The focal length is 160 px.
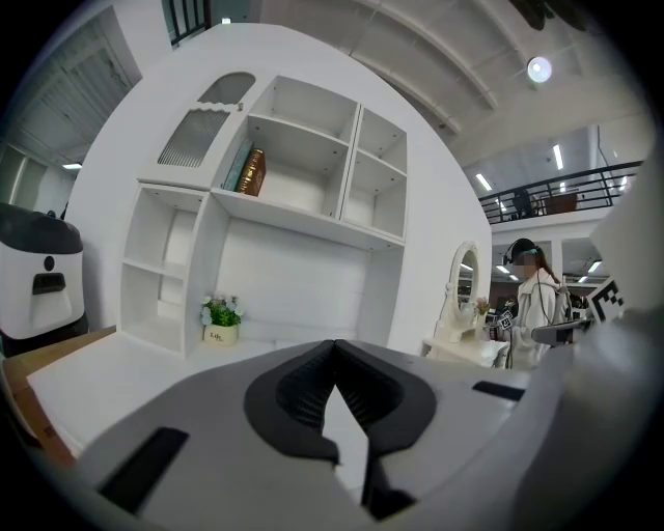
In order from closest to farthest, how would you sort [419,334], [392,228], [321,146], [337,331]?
[321,146], [392,228], [337,331], [419,334]

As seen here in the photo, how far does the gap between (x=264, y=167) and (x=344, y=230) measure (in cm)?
43.4

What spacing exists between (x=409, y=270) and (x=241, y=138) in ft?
3.443

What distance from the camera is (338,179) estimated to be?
53.4 cm

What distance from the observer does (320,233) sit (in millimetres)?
648

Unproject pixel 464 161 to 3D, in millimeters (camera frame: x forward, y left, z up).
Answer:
(3323, -3909, 3115)

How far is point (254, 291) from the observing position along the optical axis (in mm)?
618

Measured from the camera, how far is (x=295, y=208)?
440 millimetres

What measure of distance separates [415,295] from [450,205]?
879 mm

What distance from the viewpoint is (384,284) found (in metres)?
0.657

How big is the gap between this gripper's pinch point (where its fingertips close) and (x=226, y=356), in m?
0.538

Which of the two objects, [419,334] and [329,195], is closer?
[329,195]

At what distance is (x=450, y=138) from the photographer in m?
3.566

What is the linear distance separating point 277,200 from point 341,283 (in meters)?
0.490

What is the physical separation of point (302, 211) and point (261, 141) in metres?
0.403

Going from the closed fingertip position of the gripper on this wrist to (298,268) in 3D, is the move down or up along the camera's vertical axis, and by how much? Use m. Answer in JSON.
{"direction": "up", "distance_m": 0.042}

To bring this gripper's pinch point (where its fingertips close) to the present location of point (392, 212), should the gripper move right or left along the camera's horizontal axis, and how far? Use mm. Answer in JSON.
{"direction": "right", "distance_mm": 263}

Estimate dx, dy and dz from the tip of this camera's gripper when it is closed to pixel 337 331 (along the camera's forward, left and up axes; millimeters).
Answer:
(635, -15, -276)

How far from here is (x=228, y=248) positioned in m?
0.584

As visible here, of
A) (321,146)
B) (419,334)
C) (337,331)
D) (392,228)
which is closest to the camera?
(321,146)

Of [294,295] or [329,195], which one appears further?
[294,295]

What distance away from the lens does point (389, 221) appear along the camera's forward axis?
2.217 feet

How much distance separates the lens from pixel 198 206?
0.436 metres

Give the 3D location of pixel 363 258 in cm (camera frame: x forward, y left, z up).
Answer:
(80.1, -15.9, 3.5)

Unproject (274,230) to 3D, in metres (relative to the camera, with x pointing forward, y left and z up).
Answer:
(0.651, 0.256, 0.152)

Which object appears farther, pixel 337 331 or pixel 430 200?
pixel 430 200

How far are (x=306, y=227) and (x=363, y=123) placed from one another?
634mm
